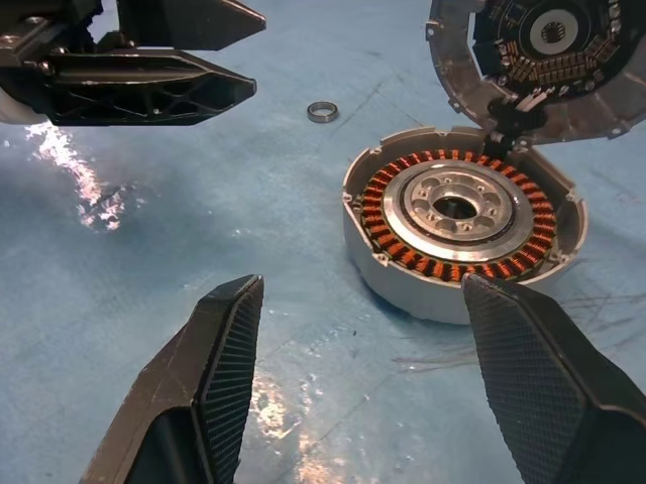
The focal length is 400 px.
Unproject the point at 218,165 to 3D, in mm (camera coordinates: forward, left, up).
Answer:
(232, 58, 45)

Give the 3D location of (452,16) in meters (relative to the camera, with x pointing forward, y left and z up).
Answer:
(0.154, -0.053, 0.088)

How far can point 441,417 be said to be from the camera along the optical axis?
142mm

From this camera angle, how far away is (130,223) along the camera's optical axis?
8.11 inches

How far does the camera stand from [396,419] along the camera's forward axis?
5.58 inches

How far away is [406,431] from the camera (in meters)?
0.139

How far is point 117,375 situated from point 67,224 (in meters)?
0.097

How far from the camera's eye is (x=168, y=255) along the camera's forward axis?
19.2 centimetres

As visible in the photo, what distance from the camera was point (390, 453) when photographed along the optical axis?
0.444ft

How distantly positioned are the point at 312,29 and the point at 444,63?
21.2 centimetres

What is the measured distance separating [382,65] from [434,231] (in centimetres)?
18.9

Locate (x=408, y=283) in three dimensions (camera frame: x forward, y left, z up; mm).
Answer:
(148, -33, -15)

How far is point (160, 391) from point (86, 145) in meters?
0.239

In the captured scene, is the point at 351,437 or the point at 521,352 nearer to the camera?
the point at 521,352

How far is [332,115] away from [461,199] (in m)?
0.120

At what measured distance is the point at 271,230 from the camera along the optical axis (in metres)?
0.200

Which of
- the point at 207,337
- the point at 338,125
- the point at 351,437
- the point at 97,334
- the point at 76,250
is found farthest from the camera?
the point at 338,125

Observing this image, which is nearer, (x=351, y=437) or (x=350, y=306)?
(x=351, y=437)

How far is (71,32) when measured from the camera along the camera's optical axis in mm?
155

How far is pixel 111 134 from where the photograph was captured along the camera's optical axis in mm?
256

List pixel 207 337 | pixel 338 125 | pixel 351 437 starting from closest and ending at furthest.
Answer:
1. pixel 207 337
2. pixel 351 437
3. pixel 338 125

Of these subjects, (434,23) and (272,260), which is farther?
(272,260)

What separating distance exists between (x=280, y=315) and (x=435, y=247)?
7.0cm
